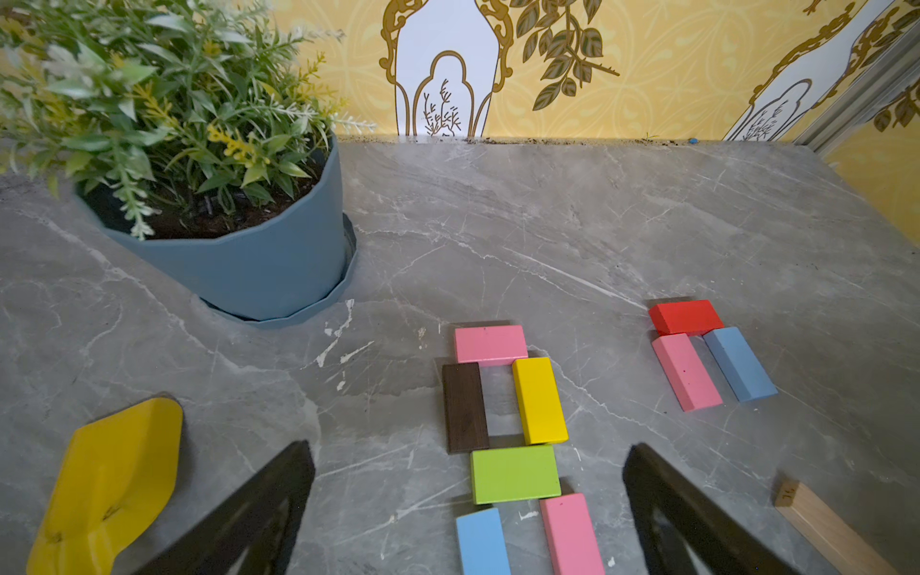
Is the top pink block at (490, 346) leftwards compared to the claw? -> No.
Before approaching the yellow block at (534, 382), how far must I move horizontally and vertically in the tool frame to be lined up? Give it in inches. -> The alignment correction needed for the yellow block at (534, 382) in the gripper's own frame is 2.3 in to the right and 3.9 in down.
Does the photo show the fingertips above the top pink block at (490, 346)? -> No.
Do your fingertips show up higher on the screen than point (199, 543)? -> Yes.
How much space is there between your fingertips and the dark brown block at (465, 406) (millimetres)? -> The dark brown block at (465, 406) is 152 mm away.
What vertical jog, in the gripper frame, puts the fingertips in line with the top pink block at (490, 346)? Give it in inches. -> The up/down move of the end effector in its own frame that lines it up with the top pink block at (490, 346) is 3.2 in down.
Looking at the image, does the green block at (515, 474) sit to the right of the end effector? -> Yes.
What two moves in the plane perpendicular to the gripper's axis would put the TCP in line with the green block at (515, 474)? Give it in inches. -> The in-plane displacement from the gripper axis to the green block at (515, 474) amounts to 1.4 in to the right and 5.0 in down.
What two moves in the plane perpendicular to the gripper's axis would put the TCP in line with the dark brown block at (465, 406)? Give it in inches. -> To line the gripper up with the dark brown block at (465, 406) in its own frame, it should move 0.1 in to the right and 4.0 in down.
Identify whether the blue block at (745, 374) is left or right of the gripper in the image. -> Right!
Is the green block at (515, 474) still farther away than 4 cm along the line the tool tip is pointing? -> Yes.
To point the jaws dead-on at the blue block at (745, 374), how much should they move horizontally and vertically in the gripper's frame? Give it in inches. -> Aligning the claw with the blue block at (745, 374) in the gripper's own frame takes 9.8 in to the right and 4.3 in down.
